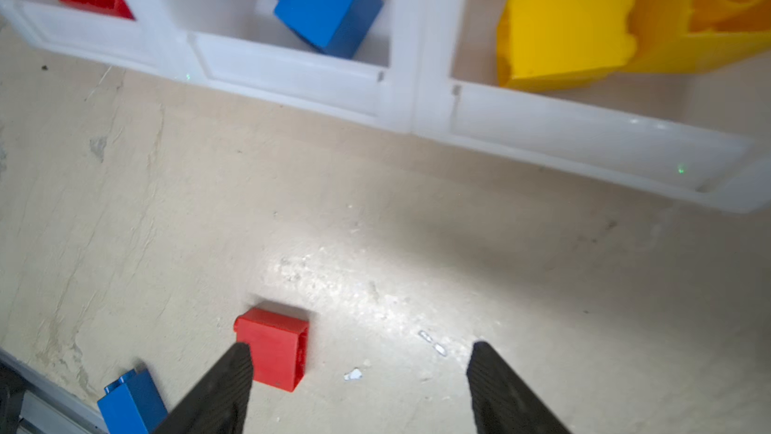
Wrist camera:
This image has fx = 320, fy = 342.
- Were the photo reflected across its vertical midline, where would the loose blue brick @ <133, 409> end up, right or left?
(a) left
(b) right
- b
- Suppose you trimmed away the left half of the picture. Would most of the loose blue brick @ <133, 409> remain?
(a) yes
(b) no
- b
